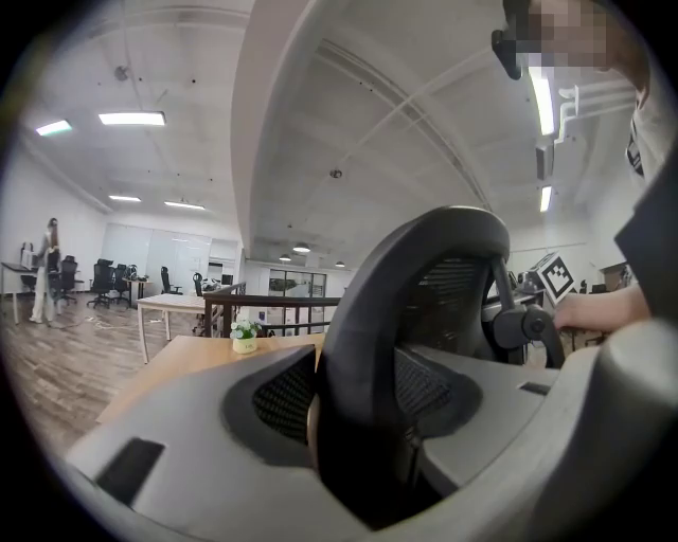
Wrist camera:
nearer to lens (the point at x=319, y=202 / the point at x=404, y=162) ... the point at x=404, y=162
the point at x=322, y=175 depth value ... 3.0 metres
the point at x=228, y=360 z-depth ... 0.6 metres
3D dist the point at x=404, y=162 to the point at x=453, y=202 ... 2.1 metres
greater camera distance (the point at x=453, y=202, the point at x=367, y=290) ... the point at x=453, y=202
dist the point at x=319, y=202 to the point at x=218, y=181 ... 2.7 metres
